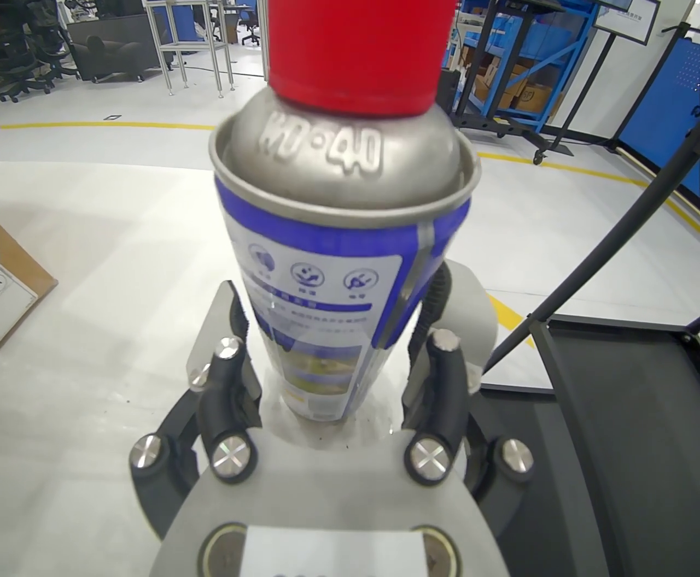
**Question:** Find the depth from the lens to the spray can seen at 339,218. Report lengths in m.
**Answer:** 0.051 m.

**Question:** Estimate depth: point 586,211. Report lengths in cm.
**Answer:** 162.2 cm.

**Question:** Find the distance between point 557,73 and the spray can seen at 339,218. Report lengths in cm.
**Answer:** 377.7 cm.

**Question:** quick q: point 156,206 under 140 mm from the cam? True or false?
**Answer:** False.

